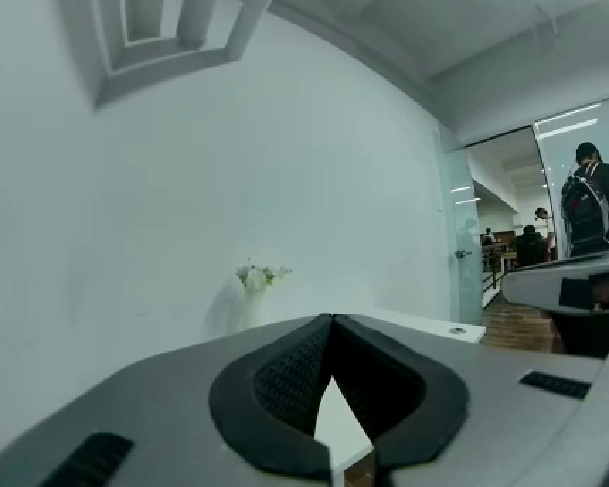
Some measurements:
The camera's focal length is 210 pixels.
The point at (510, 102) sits 143.4 centimetres from the camera.
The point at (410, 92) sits 178.6 centimetres from the camera.
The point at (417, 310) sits 141.2 centimetres from the camera.
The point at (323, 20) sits 126.3 centimetres from the camera.
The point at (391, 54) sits 172.5 centimetres from the camera.
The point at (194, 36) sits 64.2 centimetres from the camera.
